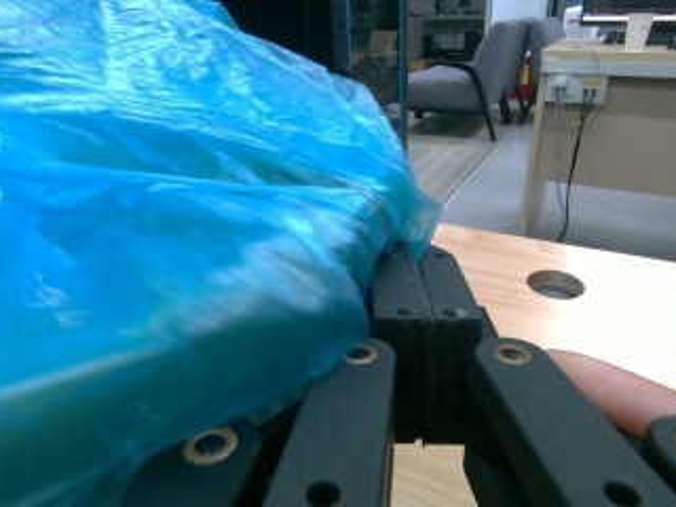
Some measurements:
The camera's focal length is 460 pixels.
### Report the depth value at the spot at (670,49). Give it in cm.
127.5 centimeters

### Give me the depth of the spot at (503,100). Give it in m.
3.676 meters

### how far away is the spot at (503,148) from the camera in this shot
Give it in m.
3.040 meters

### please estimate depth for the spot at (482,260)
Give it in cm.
44.8 centimeters

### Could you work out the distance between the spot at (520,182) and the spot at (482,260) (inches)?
87.1 inches

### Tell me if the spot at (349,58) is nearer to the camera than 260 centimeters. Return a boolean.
true

